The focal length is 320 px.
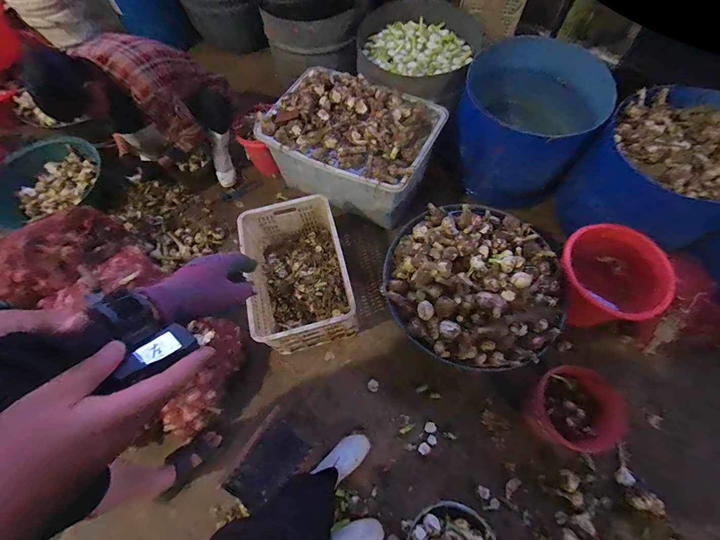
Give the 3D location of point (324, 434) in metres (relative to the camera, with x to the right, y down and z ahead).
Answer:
(-0.132, 0.601, 1.182)

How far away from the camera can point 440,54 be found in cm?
157.7

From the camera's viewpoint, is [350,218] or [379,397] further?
[350,218]

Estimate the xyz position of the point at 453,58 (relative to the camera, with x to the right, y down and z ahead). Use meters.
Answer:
(0.450, -1.017, 1.555)

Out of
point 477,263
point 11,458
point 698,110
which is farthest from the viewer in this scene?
point 698,110

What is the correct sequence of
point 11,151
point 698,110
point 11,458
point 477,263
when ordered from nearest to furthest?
1. point 11,458
2. point 477,263
3. point 698,110
4. point 11,151

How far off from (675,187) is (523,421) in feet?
3.246

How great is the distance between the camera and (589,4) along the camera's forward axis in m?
1.775

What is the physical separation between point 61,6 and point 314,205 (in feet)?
6.676

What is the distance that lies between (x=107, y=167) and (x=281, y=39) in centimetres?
108.5

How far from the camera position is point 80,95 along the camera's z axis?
1.163 m

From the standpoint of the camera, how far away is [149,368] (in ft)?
0.930

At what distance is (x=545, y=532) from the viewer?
3.299ft

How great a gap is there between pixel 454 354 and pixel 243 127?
1427 mm

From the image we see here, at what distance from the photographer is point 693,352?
55.30 inches

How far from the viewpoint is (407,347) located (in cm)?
132.6

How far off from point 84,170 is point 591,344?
258.1 cm

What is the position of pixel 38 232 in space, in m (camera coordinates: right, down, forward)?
(-1.251, -0.145, 1.258)

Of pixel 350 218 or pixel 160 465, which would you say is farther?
pixel 350 218

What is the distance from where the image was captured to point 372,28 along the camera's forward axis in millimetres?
1613

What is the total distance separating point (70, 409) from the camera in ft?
0.764

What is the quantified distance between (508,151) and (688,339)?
114.3 cm

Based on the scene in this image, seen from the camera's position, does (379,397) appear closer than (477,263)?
No
